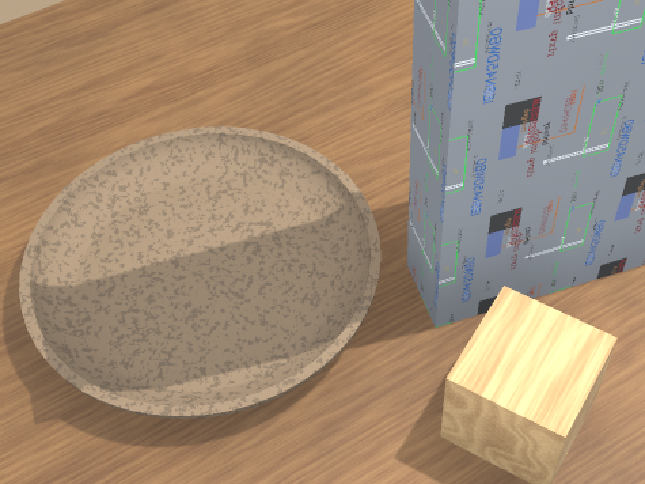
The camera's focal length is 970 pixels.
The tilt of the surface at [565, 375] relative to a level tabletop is 0 degrees.
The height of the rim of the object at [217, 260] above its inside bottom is 0.5 inches.
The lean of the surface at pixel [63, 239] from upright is 50 degrees.
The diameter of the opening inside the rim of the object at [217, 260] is 5.4 inches.
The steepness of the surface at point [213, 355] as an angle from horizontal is 0 degrees.
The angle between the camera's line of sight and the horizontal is 52 degrees.
